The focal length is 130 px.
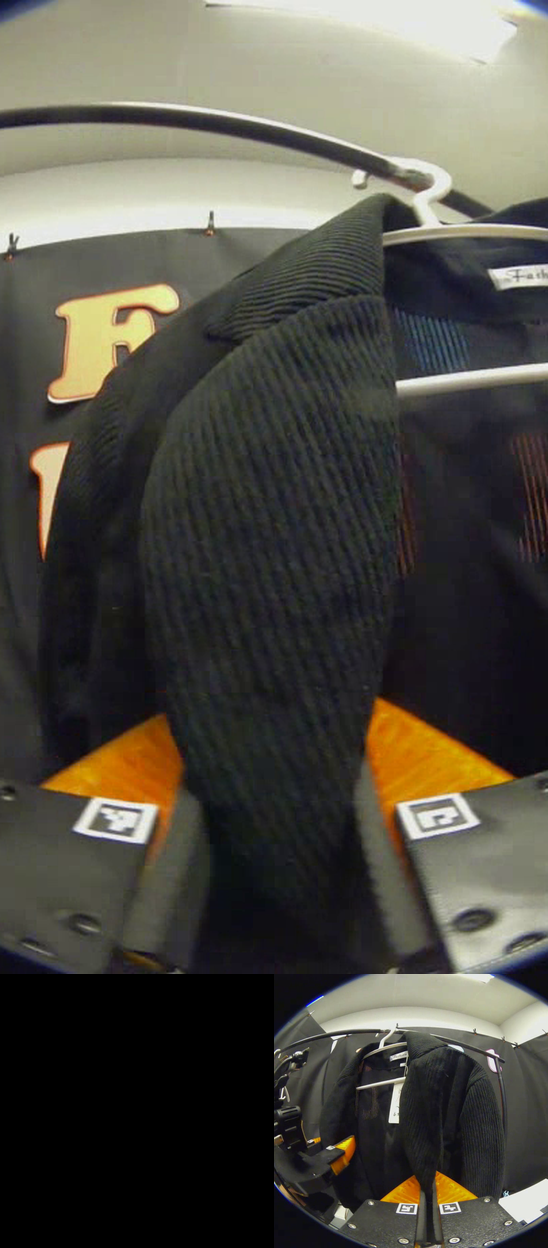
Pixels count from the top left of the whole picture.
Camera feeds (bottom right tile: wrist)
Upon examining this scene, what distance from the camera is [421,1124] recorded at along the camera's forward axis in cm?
11.3

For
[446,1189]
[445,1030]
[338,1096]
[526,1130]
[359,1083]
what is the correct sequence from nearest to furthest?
[446,1189], [338,1096], [359,1083], [526,1130], [445,1030]

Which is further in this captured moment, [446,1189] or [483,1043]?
[483,1043]

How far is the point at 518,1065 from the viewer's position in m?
0.801

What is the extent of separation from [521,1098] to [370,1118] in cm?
122.1

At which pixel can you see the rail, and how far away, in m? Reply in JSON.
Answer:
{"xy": [356, 1032], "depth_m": 0.242}

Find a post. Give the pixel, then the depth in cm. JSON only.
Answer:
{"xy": [503, 1099], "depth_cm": 31.9}

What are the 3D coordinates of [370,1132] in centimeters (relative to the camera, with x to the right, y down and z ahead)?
(-8.4, 4.9, 23.6)

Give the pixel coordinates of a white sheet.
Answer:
[538, 1198]

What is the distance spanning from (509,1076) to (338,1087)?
1.250 metres

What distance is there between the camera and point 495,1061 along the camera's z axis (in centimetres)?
33.5

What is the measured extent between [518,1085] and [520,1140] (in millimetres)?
599

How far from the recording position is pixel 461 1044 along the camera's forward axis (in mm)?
306

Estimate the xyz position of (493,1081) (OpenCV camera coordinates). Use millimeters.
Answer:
(695, -294, 829)

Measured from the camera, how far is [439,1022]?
3.357ft

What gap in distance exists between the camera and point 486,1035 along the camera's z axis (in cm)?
89.0

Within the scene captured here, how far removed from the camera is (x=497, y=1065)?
1.093ft

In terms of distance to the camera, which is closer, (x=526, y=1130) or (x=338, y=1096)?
(x=338, y=1096)

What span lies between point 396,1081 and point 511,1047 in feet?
4.920

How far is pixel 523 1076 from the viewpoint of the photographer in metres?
0.778

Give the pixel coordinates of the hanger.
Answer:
[379, 1084]
